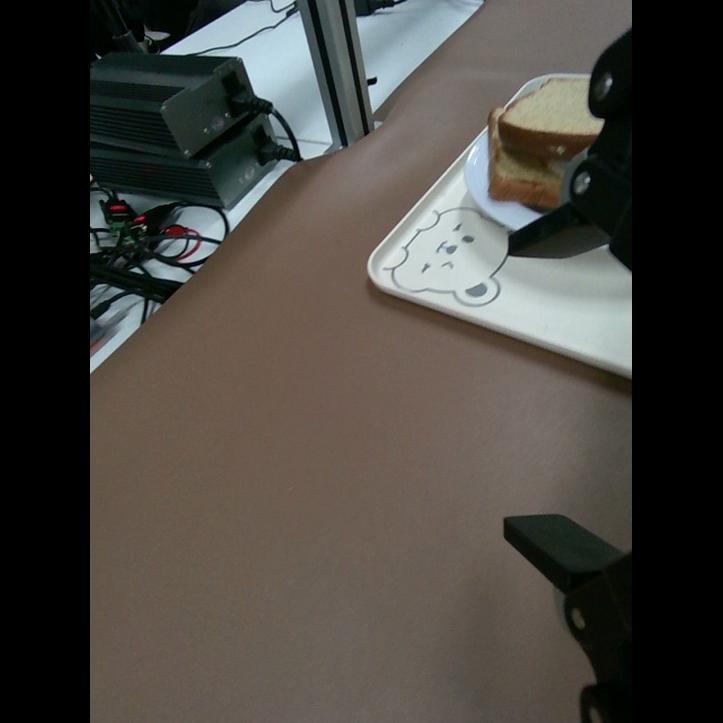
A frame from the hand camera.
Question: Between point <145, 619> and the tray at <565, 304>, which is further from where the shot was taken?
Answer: tray at <565, 304>

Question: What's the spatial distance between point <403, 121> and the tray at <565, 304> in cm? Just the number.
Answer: 33.8

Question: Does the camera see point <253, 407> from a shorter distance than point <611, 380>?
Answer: no

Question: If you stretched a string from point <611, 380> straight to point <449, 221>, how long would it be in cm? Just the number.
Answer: 20.1

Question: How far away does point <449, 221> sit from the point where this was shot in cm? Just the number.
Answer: 39.8

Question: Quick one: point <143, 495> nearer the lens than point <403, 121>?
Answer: yes

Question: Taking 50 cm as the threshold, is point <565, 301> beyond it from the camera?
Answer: no

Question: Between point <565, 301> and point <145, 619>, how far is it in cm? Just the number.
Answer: 33.9

